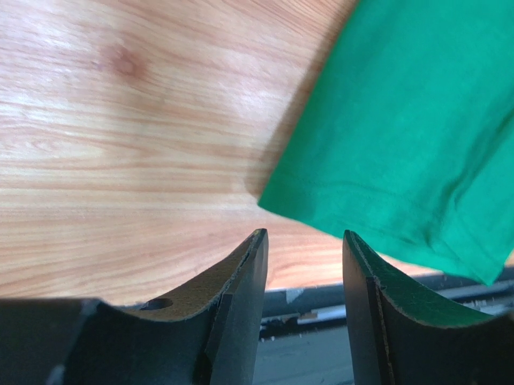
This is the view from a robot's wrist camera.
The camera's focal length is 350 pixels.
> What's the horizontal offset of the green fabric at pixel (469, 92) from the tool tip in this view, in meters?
right 0.097
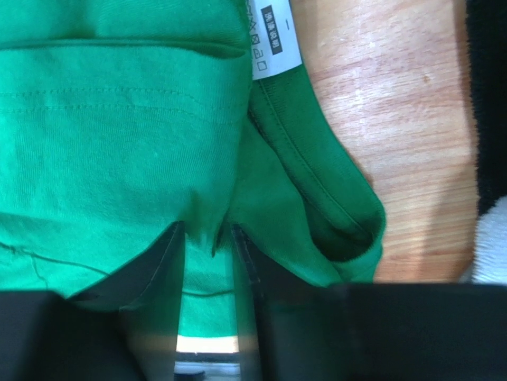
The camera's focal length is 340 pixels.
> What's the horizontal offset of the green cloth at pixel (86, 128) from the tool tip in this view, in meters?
left 0.047
